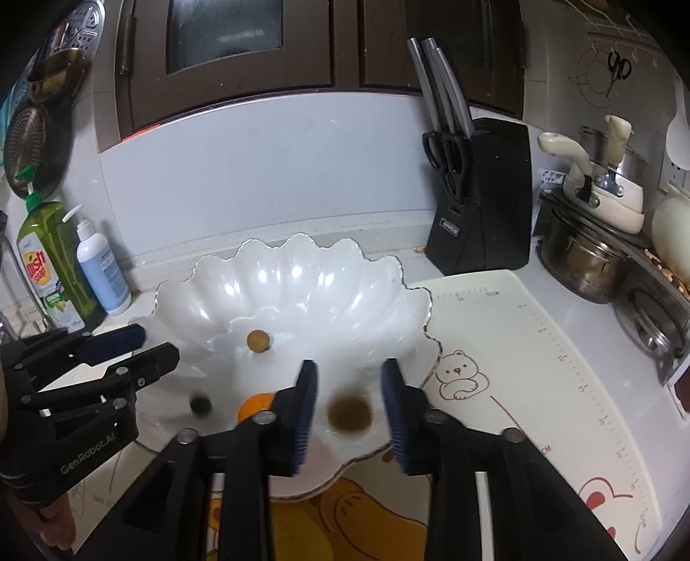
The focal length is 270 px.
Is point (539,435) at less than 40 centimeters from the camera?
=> Yes.
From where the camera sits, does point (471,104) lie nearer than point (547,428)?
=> No.
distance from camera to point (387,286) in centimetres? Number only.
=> 26.3
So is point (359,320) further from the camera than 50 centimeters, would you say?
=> No.
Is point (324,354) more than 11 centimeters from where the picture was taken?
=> Yes.
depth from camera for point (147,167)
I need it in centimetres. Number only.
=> 26.2
